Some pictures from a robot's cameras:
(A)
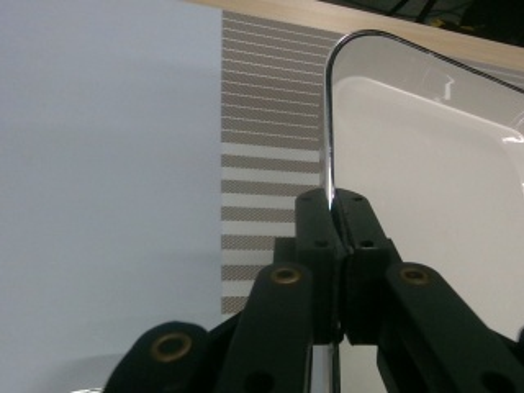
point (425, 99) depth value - 0.22 m.
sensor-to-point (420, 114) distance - 0.21 m.
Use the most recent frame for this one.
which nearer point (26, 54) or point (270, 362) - Point (270, 362).
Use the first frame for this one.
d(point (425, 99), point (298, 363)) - 0.21 m.
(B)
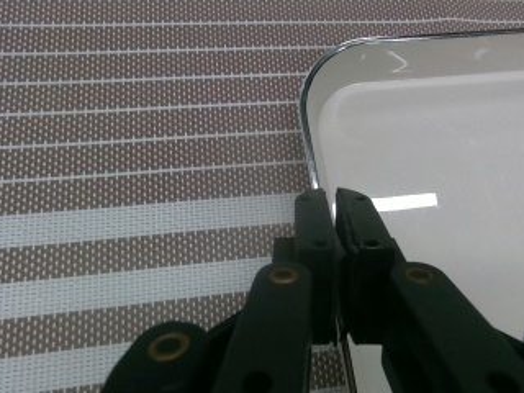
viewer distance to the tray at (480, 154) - 0.14 m.
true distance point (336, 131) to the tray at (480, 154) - 0.06 m.
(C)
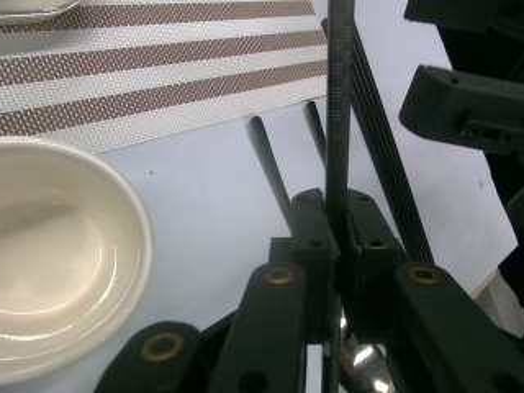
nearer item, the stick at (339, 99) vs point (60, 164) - The stick at (339, 99).
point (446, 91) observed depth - 0.10 m.
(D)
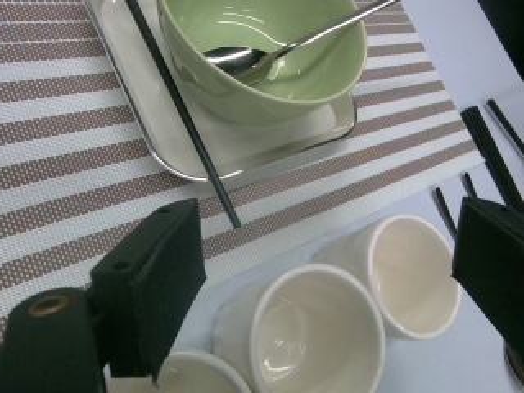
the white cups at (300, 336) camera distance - 0.20 m.
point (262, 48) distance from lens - 0.25 m.
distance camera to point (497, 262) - 0.08 m.
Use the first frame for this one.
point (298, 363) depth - 0.05 m.
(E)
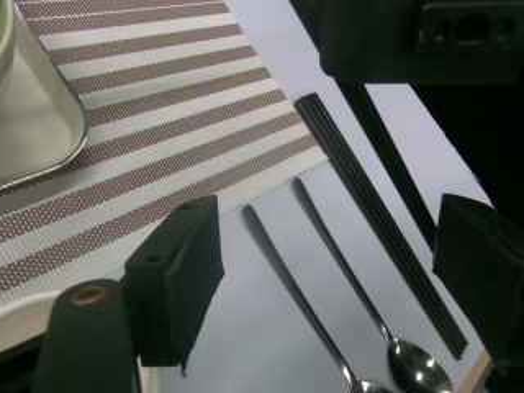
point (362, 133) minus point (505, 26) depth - 0.25 m.
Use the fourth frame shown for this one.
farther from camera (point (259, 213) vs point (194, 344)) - Point (259, 213).
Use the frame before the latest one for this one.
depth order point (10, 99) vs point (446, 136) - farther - Point (446, 136).
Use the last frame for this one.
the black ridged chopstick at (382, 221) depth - 0.28 m.
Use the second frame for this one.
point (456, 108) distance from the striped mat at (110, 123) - 0.14 m.
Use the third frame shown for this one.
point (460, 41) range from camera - 0.36 m.
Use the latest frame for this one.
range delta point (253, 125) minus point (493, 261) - 0.20 m.
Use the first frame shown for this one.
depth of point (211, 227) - 0.27 m.
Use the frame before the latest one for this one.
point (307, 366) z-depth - 0.19 m.
